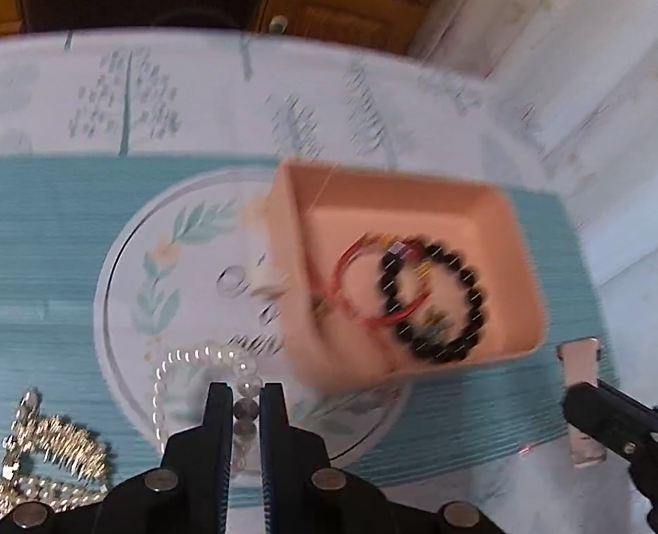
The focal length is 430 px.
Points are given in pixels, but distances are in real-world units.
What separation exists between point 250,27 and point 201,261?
73.4 cm

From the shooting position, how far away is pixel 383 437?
0.24 m

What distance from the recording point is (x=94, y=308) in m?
0.22

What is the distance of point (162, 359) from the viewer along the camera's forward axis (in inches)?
8.61

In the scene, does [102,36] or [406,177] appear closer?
[406,177]

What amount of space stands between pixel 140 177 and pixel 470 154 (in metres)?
0.30

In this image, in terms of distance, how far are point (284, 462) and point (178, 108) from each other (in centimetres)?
29.0

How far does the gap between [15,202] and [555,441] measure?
1.405 feet

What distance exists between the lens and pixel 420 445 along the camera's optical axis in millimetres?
250

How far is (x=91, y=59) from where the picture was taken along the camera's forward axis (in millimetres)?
297

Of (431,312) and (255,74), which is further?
(255,74)

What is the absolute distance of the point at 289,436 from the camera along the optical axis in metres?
0.09

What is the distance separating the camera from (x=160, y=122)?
28.9cm

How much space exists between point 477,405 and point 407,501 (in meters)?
0.08

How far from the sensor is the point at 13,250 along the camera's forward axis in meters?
0.21

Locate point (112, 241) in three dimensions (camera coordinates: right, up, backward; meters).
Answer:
(-0.130, 0.017, -0.239)

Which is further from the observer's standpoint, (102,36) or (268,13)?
(268,13)

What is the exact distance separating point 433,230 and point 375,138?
0.09 metres

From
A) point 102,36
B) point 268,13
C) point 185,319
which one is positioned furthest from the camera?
point 268,13

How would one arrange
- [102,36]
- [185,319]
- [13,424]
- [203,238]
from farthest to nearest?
[102,36], [203,238], [185,319], [13,424]

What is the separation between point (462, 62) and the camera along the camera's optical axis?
74.3 centimetres

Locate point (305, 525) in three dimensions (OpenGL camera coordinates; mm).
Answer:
(-2, -49, -71)

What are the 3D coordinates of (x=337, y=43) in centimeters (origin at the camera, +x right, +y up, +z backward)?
(3.5, 48.4, -85.2)
